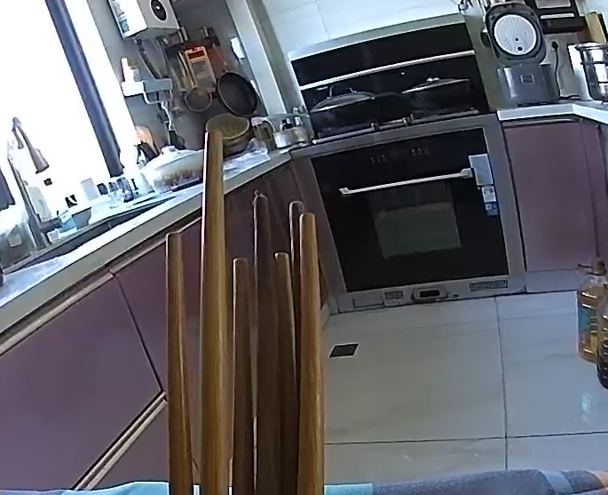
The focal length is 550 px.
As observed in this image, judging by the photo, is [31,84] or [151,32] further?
[151,32]

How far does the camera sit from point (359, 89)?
2550mm

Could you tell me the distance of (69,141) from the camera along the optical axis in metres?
2.18

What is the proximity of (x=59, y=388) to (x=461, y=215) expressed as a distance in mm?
1834

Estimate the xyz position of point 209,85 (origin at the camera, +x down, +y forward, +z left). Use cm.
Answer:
(-87.4, 278.7, 45.6)

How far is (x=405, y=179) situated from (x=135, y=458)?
5.514 feet

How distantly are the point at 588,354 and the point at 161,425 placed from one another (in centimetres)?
140.7

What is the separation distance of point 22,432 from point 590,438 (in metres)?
1.41

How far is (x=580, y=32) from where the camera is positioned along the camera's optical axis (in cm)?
230.7

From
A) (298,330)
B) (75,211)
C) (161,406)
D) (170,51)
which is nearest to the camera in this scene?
(298,330)

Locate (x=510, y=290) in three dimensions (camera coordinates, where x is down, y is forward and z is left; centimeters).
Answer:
(14.2, 232.6, -92.5)

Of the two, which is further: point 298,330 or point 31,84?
point 31,84

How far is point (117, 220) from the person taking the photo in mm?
1667

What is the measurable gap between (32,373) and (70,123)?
1.64m

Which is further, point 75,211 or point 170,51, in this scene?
point 170,51

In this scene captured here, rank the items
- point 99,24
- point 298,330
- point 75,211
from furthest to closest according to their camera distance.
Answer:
point 99,24 > point 75,211 > point 298,330

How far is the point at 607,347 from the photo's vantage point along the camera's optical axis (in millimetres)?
1528

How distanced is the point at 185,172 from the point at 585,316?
1.52 m

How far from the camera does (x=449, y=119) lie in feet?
7.21

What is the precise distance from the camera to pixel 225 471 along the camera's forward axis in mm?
117

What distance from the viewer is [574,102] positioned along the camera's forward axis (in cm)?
196.0

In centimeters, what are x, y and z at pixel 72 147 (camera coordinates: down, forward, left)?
(-47.6, 218.1, 95.6)

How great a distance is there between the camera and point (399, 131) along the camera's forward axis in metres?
2.27
